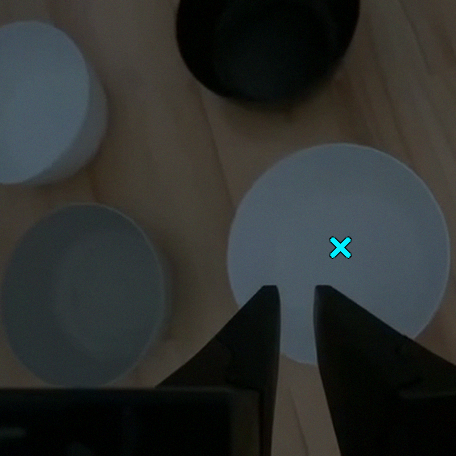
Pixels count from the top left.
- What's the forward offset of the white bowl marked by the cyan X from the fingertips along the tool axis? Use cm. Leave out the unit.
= 22.5
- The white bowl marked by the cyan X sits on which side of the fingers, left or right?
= right
